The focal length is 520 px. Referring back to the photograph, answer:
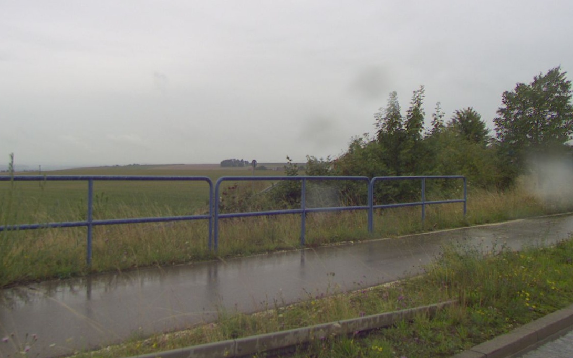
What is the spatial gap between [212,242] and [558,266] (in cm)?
483

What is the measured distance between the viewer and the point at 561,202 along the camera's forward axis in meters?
18.0

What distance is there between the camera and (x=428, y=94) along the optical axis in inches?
638

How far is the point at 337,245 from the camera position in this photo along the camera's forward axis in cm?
986

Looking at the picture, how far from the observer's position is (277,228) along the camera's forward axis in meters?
9.75

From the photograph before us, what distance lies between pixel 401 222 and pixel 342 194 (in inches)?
235

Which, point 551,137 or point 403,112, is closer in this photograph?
point 403,112

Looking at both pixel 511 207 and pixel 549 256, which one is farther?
pixel 511 207

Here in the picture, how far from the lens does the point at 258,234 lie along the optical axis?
925 cm

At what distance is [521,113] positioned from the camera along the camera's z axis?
2926 cm

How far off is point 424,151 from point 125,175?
11972mm

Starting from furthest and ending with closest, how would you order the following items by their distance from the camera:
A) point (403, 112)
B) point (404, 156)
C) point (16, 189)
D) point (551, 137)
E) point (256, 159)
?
point (256, 159)
point (551, 137)
point (403, 112)
point (404, 156)
point (16, 189)

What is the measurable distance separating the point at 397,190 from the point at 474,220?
256 cm

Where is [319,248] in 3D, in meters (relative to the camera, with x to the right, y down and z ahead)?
(0.54, 1.17, 9.32)

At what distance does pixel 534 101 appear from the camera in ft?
93.9

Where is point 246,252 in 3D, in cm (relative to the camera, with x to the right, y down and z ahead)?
(-64, 112, 827)

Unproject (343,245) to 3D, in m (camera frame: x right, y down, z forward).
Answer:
(1.04, 1.21, 9.98)

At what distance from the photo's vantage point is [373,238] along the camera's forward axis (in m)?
10.5

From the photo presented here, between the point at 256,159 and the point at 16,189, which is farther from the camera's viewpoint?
the point at 256,159

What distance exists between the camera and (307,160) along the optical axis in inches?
791

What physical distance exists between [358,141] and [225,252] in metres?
13.4

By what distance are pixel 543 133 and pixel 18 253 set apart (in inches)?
1062

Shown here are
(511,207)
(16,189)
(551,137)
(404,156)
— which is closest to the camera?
(16,189)
